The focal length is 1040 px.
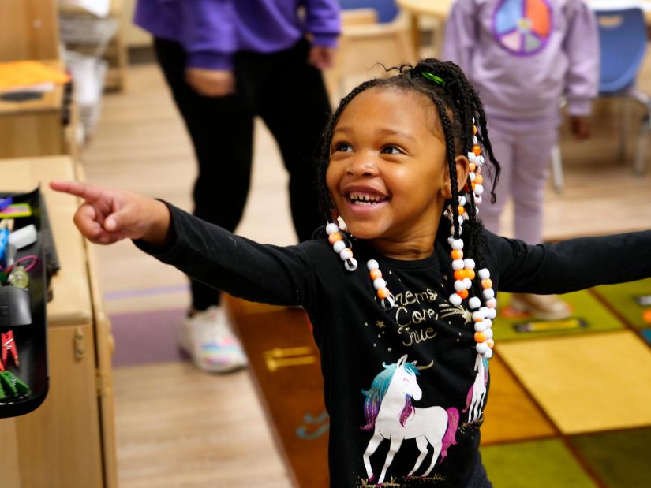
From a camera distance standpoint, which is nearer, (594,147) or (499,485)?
(499,485)

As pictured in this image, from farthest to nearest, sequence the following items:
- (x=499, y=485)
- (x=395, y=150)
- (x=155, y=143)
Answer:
(x=155, y=143) → (x=499, y=485) → (x=395, y=150)

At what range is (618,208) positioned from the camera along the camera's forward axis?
423 centimetres

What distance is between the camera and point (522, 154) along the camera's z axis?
3016 mm

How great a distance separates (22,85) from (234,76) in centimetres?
69

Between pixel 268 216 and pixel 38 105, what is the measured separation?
135 centimetres

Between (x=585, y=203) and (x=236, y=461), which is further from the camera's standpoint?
(x=585, y=203)

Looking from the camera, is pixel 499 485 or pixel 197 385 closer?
pixel 499 485

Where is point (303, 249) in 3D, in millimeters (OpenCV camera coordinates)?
(-31, 8, 1477)

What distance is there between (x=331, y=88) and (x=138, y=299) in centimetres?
210

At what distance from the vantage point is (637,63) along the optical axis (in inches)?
175

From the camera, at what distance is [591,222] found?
407 cm

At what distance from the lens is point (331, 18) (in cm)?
290

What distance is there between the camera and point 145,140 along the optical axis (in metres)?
5.25

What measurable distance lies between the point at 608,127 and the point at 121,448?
345cm

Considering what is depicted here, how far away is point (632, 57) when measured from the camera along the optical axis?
444 centimetres

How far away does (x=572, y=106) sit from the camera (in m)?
3.08

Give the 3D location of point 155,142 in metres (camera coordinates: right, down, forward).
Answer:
(-0.85, -0.51, 5.22)

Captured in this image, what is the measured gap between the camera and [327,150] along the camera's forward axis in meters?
1.58

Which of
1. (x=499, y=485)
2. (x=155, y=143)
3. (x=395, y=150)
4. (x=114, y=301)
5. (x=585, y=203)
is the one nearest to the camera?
(x=395, y=150)

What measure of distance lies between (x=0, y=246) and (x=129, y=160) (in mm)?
3121

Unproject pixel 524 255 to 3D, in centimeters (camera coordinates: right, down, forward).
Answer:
(31, 2, 162)

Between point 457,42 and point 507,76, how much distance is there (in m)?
0.17
